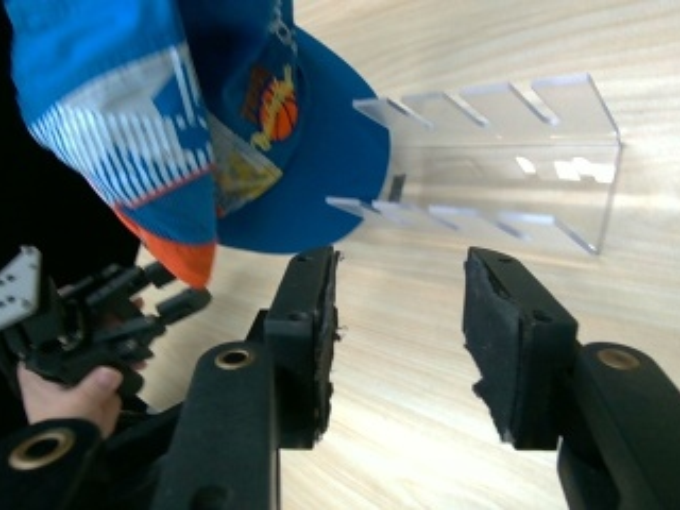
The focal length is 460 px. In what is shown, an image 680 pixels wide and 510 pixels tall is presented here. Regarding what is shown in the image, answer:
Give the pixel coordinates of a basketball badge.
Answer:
(279,111)

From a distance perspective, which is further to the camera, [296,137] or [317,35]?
[317,35]

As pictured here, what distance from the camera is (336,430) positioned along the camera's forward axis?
1.068 feet

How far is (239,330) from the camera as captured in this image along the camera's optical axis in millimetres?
426

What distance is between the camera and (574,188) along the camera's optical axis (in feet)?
0.81

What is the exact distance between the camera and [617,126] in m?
0.23

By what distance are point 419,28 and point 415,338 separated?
0.24 m

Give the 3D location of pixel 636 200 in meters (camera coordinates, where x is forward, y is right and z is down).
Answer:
(0.227, 0.151, -0.028)

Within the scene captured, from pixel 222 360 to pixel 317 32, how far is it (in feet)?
1.45

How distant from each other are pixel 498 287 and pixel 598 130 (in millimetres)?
200

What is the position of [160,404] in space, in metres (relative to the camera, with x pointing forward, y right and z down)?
(0.482, -0.184, 0.154)

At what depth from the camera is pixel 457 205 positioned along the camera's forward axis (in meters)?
0.30

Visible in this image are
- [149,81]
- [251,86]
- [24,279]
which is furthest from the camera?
[24,279]

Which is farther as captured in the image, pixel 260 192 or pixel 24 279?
pixel 24 279

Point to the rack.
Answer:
(504, 168)

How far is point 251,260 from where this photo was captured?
44.0cm

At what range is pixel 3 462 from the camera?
5.4cm

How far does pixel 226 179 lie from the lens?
243mm

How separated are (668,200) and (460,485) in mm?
186
